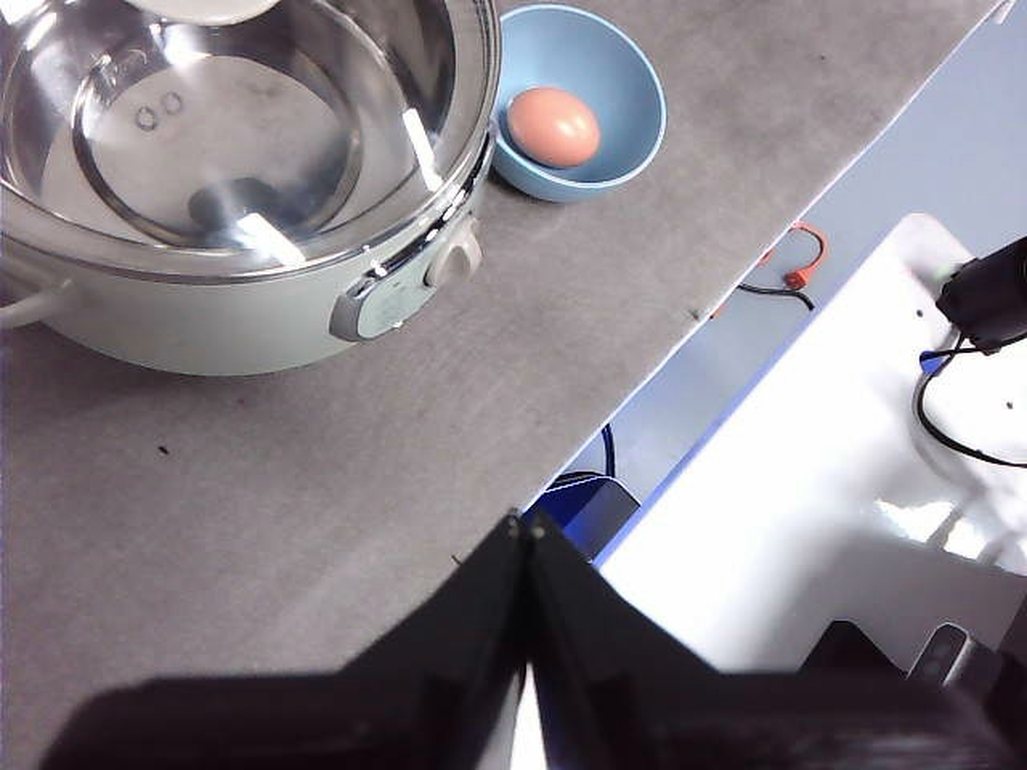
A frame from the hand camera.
> If you ran np.flipud on the photo, which side would the lid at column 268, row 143 appear on, right or left?
Left.
> After a quarter turn clockwise, is the lid above or below the brown egg at column 554, row 129?
Above.
